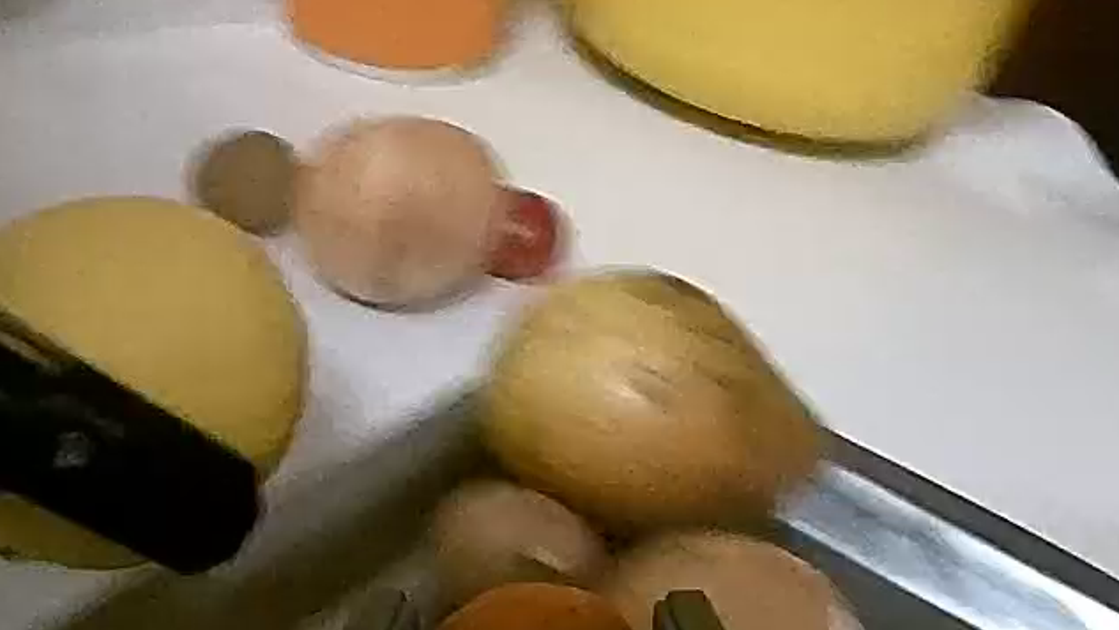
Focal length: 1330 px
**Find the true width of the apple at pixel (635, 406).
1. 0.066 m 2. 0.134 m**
1

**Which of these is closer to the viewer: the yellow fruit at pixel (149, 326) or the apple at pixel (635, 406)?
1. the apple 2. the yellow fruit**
2

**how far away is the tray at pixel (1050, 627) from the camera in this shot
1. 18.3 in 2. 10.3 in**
2

